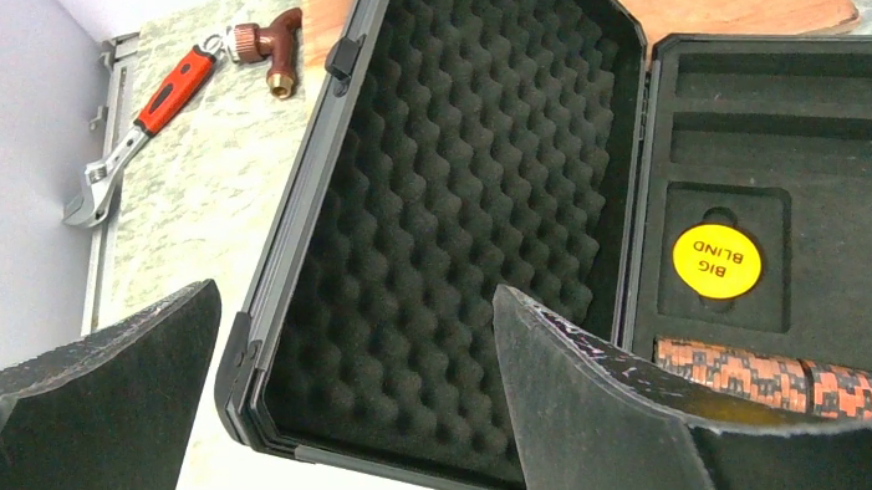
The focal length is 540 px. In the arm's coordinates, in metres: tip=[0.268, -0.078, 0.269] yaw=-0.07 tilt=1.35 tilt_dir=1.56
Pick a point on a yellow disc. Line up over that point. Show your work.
Yellow disc: at (718, 260)
Where the gripper would land: (427, 379)
Offset right in the picture: about 0.172 m
Offset up in the picture: about 0.081 m
Picture right, in the arm's axes = (cos(yaw), sin(yaw)) = (cos(-0.07), sin(-0.07)) = (0.998, -0.070)
Picture up, in the arm's axes = (-sin(yaw), cos(yaw)) = (0.070, 0.998)
Move = offset right * picture right + offset up * picture up = 0.172 * (0.998, -0.070) + 0.081 * (0.070, 0.998) = (0.177, 0.069) m
New position = tip + move = (0.268, -0.078) + (0.177, 0.069) = (0.445, -0.009) m
Length of the move = sqrt(0.177^2 + 0.069^2) = 0.190 m
Lined up already (within 0.02 m)? 0.190 >= 0.02, so no
